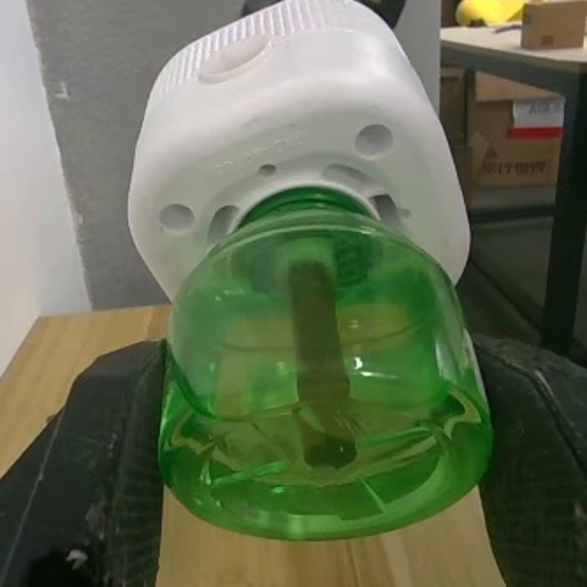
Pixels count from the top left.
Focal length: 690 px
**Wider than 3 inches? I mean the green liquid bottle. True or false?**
false

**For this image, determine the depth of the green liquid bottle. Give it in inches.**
3.3 inches

